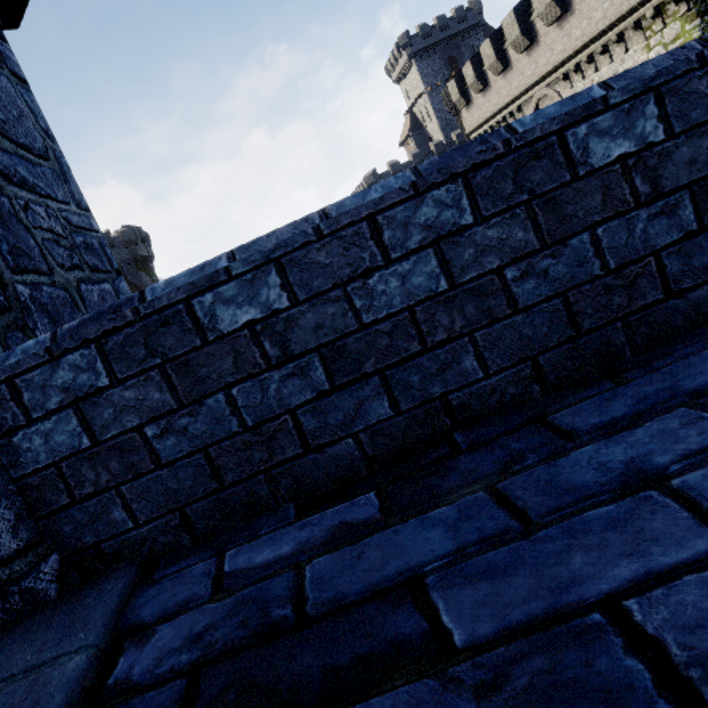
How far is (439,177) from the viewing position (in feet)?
6.29

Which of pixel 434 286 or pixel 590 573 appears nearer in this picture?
pixel 590 573

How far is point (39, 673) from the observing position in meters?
1.49

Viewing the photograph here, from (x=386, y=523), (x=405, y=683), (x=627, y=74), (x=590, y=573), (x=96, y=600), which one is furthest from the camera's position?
(x=627, y=74)

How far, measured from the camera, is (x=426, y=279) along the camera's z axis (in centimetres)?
198

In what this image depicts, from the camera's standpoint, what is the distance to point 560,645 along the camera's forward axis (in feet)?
3.42

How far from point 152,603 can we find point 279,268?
1.27m

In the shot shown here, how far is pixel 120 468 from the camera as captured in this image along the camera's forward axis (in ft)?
6.42

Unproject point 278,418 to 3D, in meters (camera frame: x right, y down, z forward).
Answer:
(-0.31, 0.25, 2.00)

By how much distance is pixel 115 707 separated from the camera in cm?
131

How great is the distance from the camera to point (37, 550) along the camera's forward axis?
194 cm

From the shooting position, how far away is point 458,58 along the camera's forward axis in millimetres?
70116

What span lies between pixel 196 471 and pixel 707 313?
208 centimetres

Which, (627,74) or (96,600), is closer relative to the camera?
(96,600)

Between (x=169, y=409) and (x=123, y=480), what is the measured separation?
1.16ft

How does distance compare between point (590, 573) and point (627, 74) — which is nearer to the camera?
point (590, 573)

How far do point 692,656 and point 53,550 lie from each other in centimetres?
209

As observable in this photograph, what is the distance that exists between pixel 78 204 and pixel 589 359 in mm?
4319

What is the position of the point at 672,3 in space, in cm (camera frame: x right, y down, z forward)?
(1058, -1183, 1817)

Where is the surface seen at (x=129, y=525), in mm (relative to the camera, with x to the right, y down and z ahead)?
(-915, 693, 2001)

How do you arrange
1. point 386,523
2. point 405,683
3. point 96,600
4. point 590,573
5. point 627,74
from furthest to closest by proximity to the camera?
1. point 627,74
2. point 96,600
3. point 386,523
4. point 590,573
5. point 405,683

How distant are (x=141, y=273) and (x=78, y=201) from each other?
55.7 metres

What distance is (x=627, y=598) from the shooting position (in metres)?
1.10
